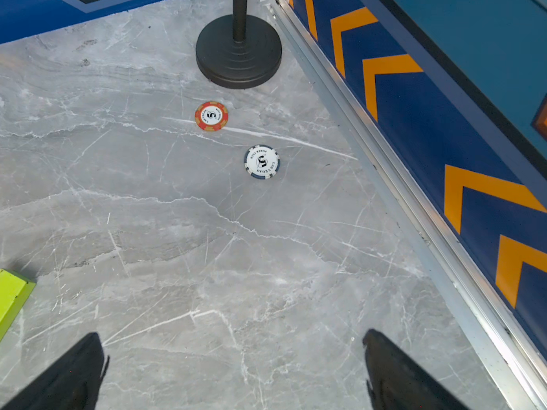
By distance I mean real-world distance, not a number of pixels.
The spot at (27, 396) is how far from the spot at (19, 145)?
33.5 centimetres

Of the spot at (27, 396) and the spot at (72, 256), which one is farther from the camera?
The spot at (72, 256)

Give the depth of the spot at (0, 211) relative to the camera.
24.0 centimetres

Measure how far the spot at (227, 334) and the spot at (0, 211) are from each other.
26.7 centimetres

